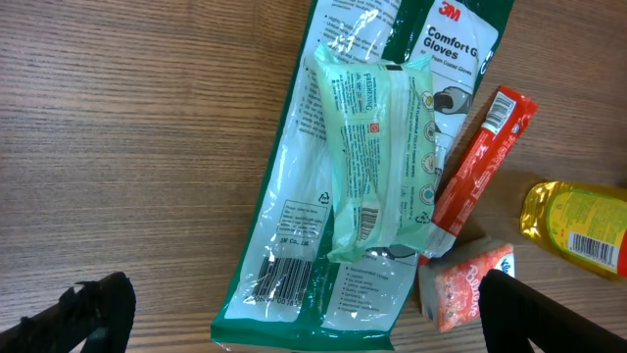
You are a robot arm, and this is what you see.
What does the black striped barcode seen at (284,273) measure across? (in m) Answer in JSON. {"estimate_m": 0.033}
